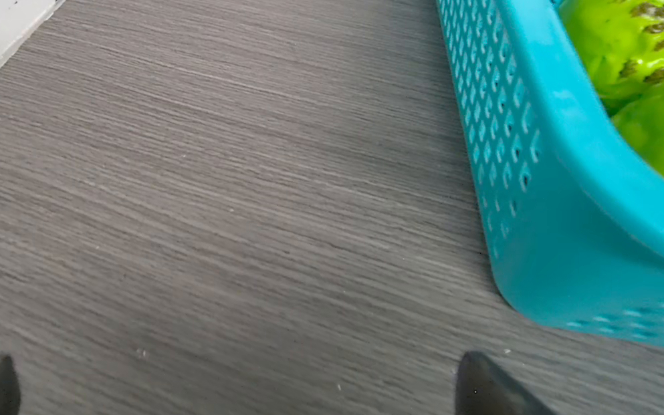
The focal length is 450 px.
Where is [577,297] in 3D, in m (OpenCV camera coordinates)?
(0.073, 0.024, 0.169)

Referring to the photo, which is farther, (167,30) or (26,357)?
(167,30)

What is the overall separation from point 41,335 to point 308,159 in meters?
0.133

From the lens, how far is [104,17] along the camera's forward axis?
0.259 metres

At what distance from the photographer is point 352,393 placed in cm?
17.3

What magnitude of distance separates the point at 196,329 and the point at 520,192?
4.74 inches

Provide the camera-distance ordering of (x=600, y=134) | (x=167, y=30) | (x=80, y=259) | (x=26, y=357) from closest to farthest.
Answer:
(x=600, y=134) < (x=26, y=357) < (x=80, y=259) < (x=167, y=30)

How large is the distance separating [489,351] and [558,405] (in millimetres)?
24

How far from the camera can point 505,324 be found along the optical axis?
0.650 ft

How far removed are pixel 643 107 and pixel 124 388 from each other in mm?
214

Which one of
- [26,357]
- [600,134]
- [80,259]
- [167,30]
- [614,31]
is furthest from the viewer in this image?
[167,30]

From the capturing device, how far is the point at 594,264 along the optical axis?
5.84 inches

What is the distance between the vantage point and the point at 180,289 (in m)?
0.176

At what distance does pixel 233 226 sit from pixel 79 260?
2.59 inches

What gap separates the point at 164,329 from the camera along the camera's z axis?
16.7 cm

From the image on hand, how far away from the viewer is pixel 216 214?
7.68 inches

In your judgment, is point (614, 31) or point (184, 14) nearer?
point (614, 31)

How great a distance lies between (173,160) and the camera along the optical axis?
0.207 metres

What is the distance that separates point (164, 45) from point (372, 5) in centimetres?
14.0

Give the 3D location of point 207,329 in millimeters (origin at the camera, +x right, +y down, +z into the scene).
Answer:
(-47, 42, 170)

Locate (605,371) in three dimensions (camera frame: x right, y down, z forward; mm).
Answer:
(92, 51, 198)

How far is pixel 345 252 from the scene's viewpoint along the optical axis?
0.198 metres

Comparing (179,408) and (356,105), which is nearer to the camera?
(179,408)
